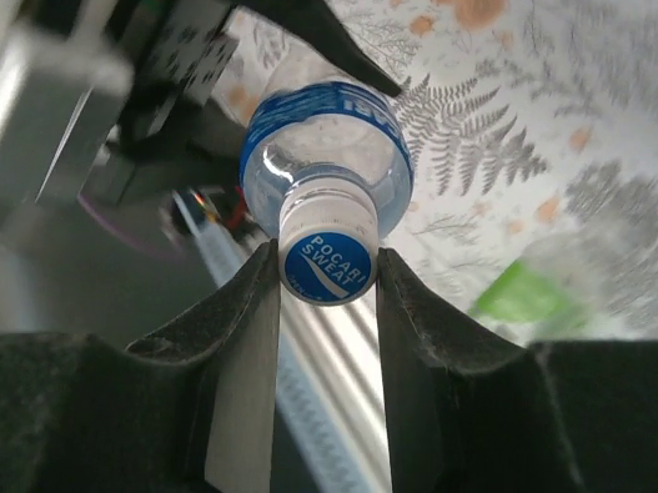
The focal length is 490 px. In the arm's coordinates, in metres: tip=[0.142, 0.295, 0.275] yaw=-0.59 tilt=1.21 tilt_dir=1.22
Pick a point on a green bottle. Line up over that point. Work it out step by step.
Green bottle: pixel (535, 287)
Going straight down, the gripper lands at: (500, 295)
Error right in the image ≈ 0.022 m
Error up in the image ≈ 0.004 m
Image right, in the arm's axes = (cos(yaw), sin(yaw)) = (cos(-0.59), sin(-0.59)) = (0.831, -0.556)
Image up, in the arm's axes = (-sin(yaw), cos(yaw)) = (0.556, 0.831)
Move = error right × image right + error up × image up = 0.022 × (0.831, -0.556) + 0.004 × (0.556, 0.831) = (0.021, -0.009) m
New position = tip + move = (0.142, 0.295) + (0.021, -0.009) = (0.163, 0.286) m
Distance to move = √(0.021² + (-0.009)²) = 0.023 m
Already lined up (within 0.02 m)? 0.023 ≥ 0.02, so no
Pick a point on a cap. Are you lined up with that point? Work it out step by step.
Cap: pixel (329, 256)
Going straight down, the gripper lands at: (500, 295)
Error right in the image ≈ 0.009 m, after correcting for the viewing angle (in raw pixels, the point is left of the landing spot)
Error up in the image ≈ -0.002 m
Image right, in the arm's axes = (cos(yaw), sin(yaw)) = (cos(-0.59), sin(-0.59)) = (0.831, -0.556)
Image up, in the arm's axes = (-sin(yaw), cos(yaw)) = (0.556, 0.831)
Move = error right × image right + error up × image up = 0.009 × (0.831, -0.556) + (-0.002) × (0.556, 0.831) = (0.006, -0.007) m
New position = tip + move = (0.142, 0.295) + (0.006, -0.007) = (0.148, 0.288) m
Distance to move = √(0.006² + (-0.007)²) = 0.009 m
Lined up (within 0.02 m)? 0.009 < 0.02, so yes
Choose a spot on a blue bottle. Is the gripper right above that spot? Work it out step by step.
Blue bottle: pixel (329, 150)
Going straight down, the gripper lands at: (500, 295)
Error right in the image ≈ -0.006 m
Error up in the image ≈ 0.037 m
Image right, in the arm's axes = (cos(yaw), sin(yaw)) = (cos(-0.59), sin(-0.59)) = (0.831, -0.556)
Image up, in the arm's axes = (-sin(yaw), cos(yaw)) = (0.556, 0.831)
Move = error right × image right + error up × image up = -0.006 × (0.831, -0.556) + 0.037 × (0.556, 0.831) = (0.016, 0.034) m
New position = tip + move = (0.142, 0.295) + (0.016, 0.034) = (0.158, 0.329) m
Distance to move = √(0.016² + 0.034²) = 0.038 m
Lined up (within 0.02 m)? 0.038 ≥ 0.02, so no
